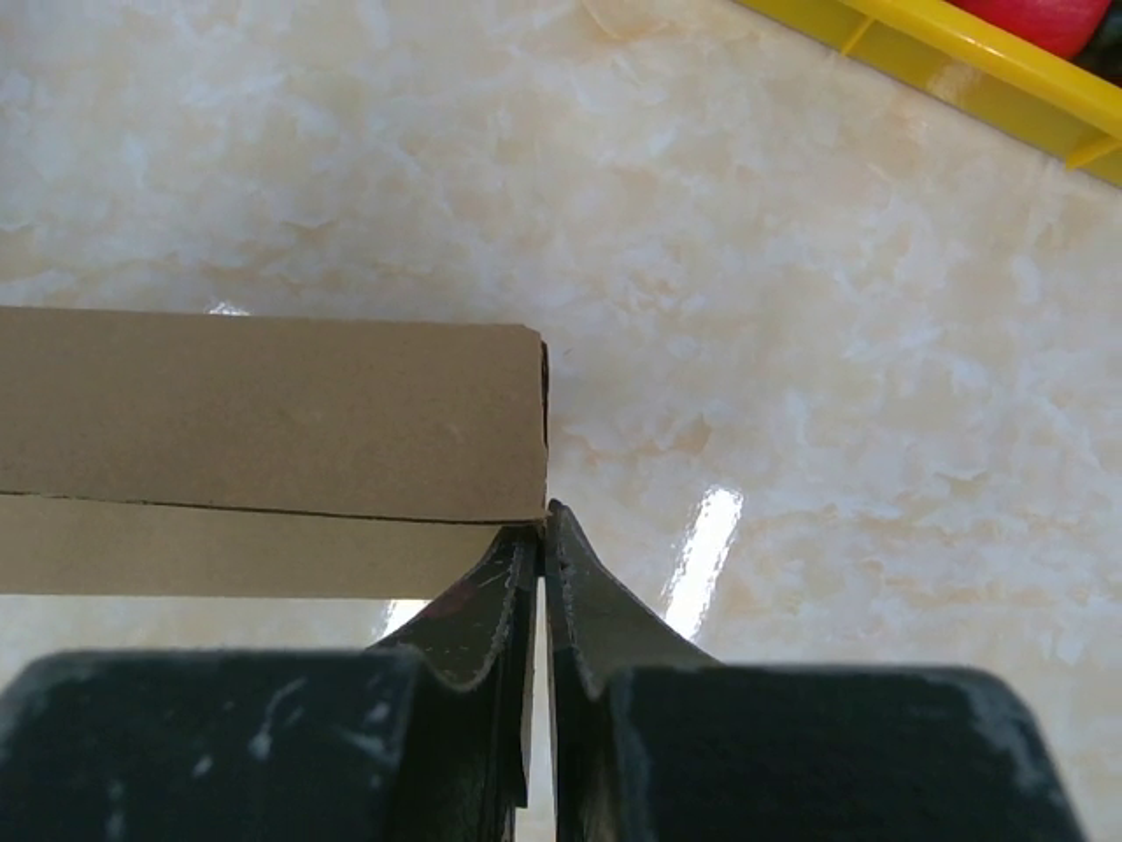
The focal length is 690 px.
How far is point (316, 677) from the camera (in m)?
0.033
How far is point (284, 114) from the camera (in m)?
0.338
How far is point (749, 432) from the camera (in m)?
0.344
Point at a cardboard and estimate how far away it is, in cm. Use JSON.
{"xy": [188, 455], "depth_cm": 13.3}
